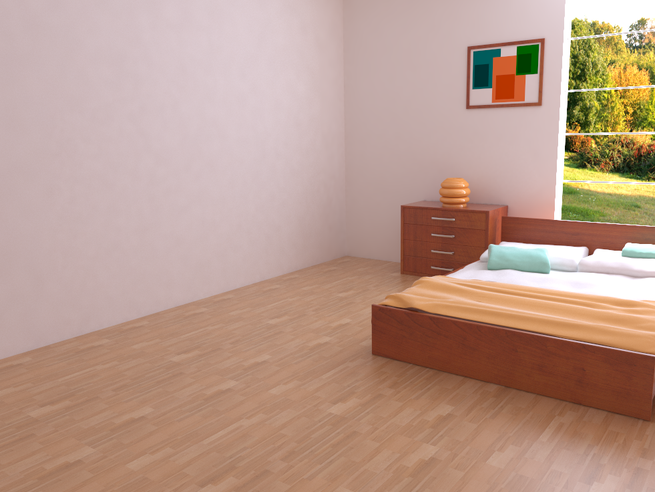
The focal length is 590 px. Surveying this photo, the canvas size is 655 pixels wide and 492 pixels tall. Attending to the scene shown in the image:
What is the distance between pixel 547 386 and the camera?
9.21 feet

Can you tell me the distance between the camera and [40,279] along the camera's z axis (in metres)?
3.59

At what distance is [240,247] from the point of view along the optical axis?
4927mm

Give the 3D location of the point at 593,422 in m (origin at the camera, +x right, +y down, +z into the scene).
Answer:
(1.15, 0.76, 2.56)

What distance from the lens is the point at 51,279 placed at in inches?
144

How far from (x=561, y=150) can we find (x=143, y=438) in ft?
12.8

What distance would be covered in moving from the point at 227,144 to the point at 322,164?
1.26 meters

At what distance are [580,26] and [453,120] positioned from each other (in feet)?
7.45

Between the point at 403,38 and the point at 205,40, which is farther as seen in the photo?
the point at 403,38

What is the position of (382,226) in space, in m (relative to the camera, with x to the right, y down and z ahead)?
(0.54, -0.19, 5.85)

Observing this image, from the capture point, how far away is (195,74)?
14.4 feet

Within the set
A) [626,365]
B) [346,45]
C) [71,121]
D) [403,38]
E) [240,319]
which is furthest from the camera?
[346,45]

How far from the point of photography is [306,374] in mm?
3136

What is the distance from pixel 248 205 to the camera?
495 cm

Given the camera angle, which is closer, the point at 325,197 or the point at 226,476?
the point at 226,476

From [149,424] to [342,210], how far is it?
12.2 ft

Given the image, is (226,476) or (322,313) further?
(322,313)

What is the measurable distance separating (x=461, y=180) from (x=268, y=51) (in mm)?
1950

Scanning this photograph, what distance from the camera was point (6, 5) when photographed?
129 inches

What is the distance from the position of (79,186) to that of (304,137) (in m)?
2.27

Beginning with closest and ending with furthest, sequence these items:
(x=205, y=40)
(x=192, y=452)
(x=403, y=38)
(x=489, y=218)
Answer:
(x=192, y=452)
(x=205, y=40)
(x=489, y=218)
(x=403, y=38)

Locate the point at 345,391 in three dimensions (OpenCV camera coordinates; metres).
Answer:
(0.09, 0.72, 2.92)

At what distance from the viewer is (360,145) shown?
230 inches
